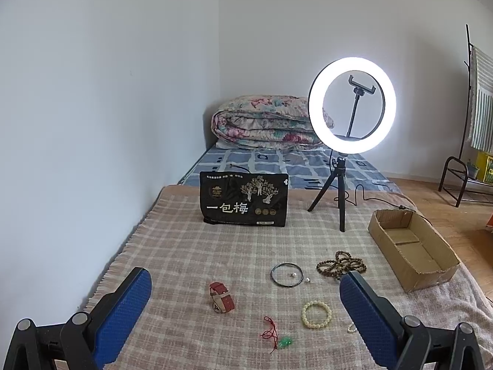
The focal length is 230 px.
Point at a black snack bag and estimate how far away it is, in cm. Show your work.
Location: (235, 198)
Edge pixels: (199, 196), (287, 200)
Span in pixels = √((287 - 199)² + (200 - 196)²) = 88 px
Actual span ≈ 23.7 cm
Distance from the camera = focal length × actual span / span in pixels = 230 × 23.7 / 88 = 61.9 cm
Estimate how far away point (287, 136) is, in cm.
135.0
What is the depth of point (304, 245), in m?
0.56
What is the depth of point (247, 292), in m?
0.43
